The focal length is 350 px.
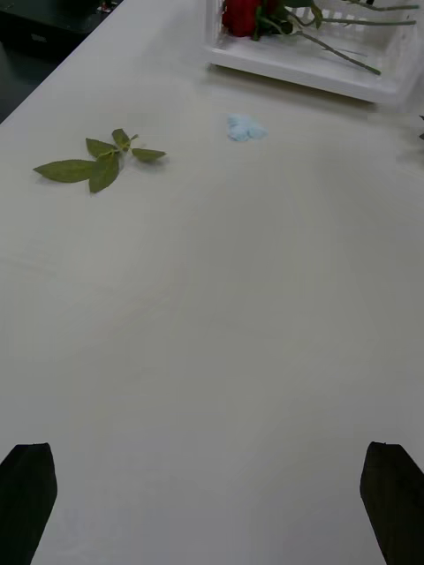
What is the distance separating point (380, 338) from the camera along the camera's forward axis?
36.5 cm

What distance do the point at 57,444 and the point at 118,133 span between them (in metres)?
0.402

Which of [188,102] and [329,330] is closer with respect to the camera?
[329,330]

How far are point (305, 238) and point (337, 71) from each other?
408mm

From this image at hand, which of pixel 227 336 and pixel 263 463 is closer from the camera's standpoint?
pixel 263 463

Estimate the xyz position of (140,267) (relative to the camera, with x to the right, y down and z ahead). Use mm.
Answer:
(-77, -17, 382)

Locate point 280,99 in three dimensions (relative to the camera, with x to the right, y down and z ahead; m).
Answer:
(0.118, -0.309, 0.578)

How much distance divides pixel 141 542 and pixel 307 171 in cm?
46.4

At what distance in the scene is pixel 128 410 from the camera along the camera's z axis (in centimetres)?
30.5

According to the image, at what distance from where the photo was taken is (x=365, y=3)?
2.152 feet

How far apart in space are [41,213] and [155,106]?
0.258 m

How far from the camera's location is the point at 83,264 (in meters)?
0.378

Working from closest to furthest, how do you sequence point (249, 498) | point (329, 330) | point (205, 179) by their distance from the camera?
point (249, 498), point (329, 330), point (205, 179)

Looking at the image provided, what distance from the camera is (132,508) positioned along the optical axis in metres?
0.269

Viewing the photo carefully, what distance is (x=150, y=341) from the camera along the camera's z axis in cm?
34.0

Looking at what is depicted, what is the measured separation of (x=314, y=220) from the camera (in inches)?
17.43

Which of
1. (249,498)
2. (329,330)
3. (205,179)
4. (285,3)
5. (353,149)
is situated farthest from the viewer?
(285,3)

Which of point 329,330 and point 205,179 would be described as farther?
point 205,179

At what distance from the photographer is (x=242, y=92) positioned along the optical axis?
1.895ft

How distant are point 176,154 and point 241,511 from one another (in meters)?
0.423

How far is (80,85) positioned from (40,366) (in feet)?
1.498

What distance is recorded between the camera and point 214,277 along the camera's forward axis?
0.385m

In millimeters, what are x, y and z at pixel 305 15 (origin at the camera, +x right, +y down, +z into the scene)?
(194, -548, 700)
